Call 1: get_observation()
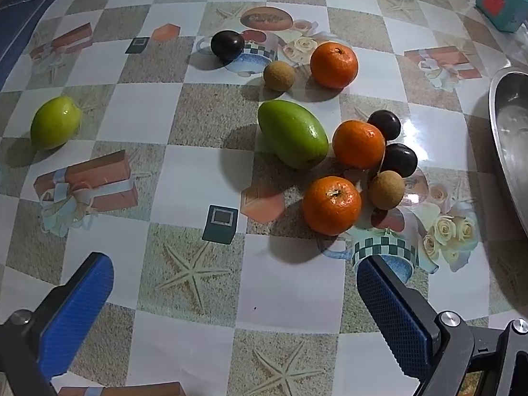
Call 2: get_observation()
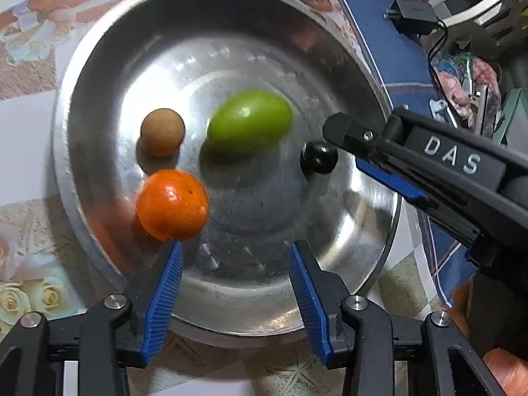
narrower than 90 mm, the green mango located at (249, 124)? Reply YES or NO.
YES
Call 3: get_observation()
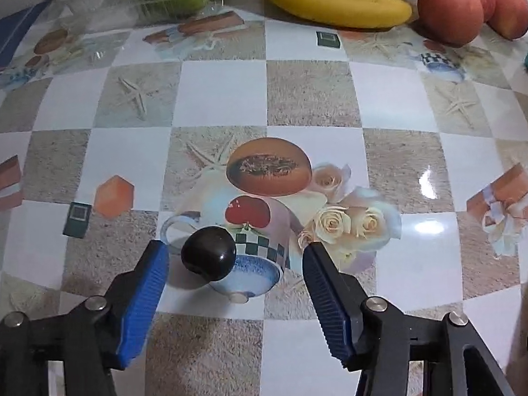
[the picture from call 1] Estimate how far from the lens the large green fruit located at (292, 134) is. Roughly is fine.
The depth is 181 mm.
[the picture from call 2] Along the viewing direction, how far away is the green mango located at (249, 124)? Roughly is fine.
Approximately 158 mm.
